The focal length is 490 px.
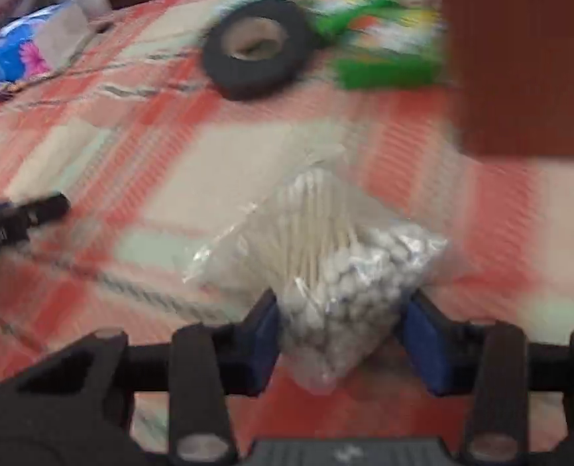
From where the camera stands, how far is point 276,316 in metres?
0.127

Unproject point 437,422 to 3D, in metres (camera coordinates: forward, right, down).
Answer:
(0.136, 0.044, 0.058)

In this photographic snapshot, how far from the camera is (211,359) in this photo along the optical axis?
85 mm

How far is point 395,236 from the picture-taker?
5.39 inches

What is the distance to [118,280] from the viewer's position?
23.4 centimetres

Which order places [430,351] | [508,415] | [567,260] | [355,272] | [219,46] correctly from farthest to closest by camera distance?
[219,46]
[567,260]
[355,272]
[430,351]
[508,415]

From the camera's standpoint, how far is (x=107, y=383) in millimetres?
77

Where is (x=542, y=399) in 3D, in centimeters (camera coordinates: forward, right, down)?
(11.7, 6.8, 4.7)

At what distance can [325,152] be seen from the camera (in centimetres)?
23.6

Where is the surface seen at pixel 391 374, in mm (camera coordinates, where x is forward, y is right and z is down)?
(152, 33, 46)

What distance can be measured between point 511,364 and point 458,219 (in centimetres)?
11.2

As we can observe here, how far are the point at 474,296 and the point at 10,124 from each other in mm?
493

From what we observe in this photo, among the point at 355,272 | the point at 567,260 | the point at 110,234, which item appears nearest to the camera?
the point at 355,272

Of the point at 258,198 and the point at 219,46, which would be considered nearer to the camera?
the point at 258,198

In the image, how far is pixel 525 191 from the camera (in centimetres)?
17.8

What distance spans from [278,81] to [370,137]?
0.272ft

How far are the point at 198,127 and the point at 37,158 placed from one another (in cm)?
17.4

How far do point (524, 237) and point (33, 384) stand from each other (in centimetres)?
16.0

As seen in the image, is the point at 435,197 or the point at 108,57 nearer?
the point at 435,197

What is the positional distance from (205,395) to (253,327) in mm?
37

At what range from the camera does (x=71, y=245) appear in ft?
0.885

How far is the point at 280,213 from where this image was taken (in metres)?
0.152

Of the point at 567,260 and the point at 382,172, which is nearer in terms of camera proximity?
the point at 567,260
